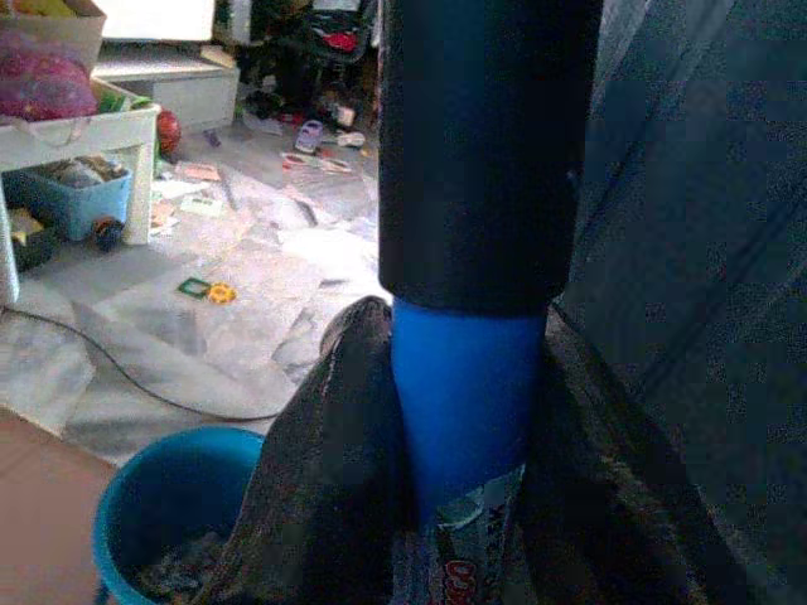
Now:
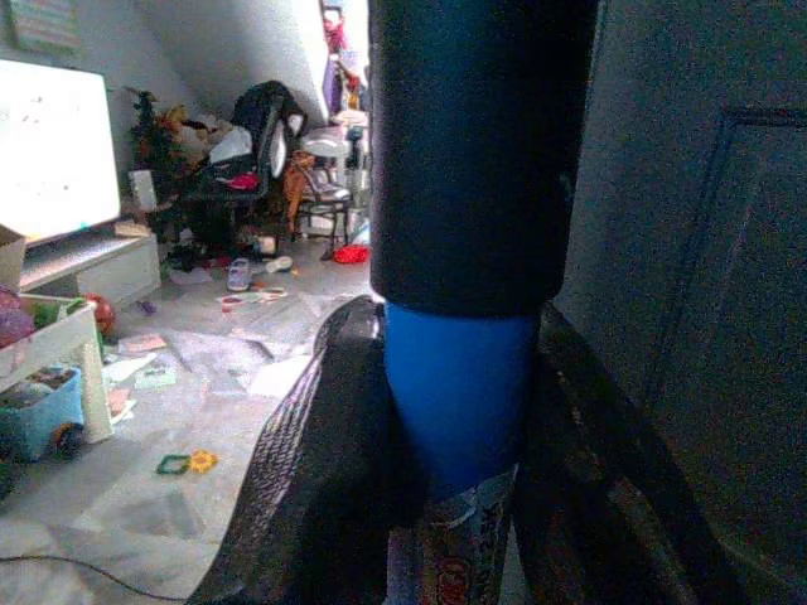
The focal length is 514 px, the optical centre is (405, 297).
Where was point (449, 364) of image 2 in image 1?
moved
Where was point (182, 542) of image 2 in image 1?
[182, 355]
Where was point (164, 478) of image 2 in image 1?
[183, 296]
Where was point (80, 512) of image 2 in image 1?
[102, 299]
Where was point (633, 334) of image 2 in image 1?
[698, 263]
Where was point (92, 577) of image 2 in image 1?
[97, 356]
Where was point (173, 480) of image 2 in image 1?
[190, 301]
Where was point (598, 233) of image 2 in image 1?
[704, 136]
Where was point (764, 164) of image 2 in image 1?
out of view
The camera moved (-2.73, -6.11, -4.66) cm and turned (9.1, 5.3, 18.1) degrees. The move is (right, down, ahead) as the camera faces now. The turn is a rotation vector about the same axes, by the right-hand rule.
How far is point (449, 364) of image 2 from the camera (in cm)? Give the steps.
Match in image 1: it moved, so can't triangulate
Depth ≈ 6.3 cm
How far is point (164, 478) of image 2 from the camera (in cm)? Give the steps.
Match in image 1: (183, 296)
Lens distortion: small
Corrected for the turn = (183, 296) rotated by (-9.1, -5.3, -18.1) degrees = (144, 461)
Parallax in x = 144 − 164 = -20 px
Pixels from centre = 144 − 405 = -261 px
Depth = (focal length × move right − pixels from centre × move ahead) ÷ parallax = (514 × (-2.73) − (-261) × (-4.66)) ÷ (-20) = (-1403.22 − 1216.26) ÷ (-20) = -2619.48 ÷ (-20) = 131.0 cm
